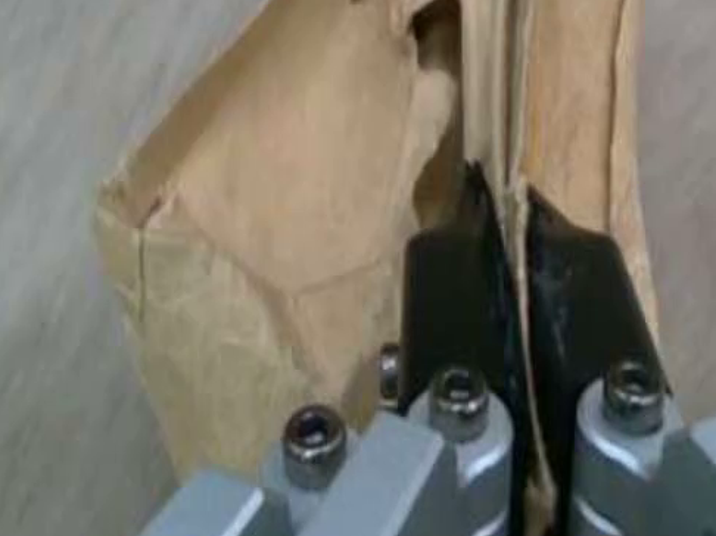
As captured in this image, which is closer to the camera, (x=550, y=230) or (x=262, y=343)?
(x=550, y=230)

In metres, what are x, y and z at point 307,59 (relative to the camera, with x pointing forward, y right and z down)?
(0.171, -0.012, -0.037)

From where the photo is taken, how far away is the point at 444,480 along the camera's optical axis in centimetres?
8.2

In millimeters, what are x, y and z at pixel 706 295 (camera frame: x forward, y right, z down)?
(183, 93, 6)

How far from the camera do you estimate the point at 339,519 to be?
0.07 metres

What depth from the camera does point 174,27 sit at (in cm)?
22.1

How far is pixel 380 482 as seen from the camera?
7.8 centimetres

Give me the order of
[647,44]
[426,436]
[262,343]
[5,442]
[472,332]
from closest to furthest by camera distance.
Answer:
[426,436] < [472,332] < [262,343] < [5,442] < [647,44]

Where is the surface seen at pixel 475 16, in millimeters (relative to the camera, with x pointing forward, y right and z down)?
(140, 23, -38)

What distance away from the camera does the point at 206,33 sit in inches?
8.64

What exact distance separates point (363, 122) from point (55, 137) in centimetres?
9.3

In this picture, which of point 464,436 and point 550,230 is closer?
point 464,436

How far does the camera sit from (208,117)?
167 millimetres

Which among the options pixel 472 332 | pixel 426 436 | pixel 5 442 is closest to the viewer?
pixel 426 436

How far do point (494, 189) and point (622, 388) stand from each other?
46 mm

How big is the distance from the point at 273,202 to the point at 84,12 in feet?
0.32

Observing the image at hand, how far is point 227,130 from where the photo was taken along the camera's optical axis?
0.17 metres

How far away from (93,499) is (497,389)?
10.9 cm

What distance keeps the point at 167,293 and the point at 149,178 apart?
0.02 metres

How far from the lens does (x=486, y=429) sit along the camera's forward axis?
0.09 meters

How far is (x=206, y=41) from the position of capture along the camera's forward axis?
0.22 metres

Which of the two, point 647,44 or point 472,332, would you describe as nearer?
point 472,332
